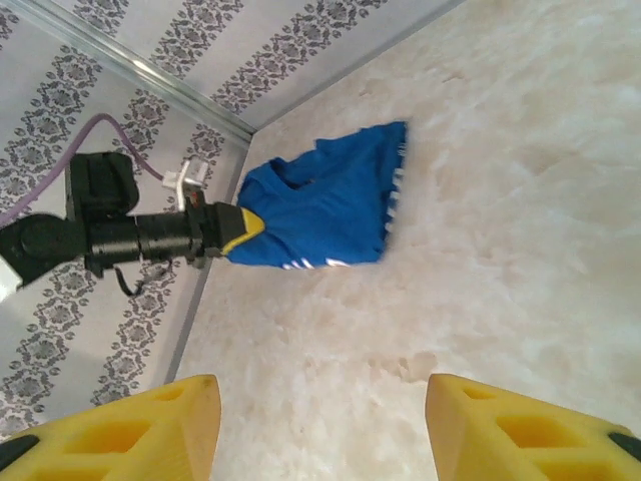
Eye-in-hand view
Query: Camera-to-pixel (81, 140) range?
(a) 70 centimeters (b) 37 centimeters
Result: a
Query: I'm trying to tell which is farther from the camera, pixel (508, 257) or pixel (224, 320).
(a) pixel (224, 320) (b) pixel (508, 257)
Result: a
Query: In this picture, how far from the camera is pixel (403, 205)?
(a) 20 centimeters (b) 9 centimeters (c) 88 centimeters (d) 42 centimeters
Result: d
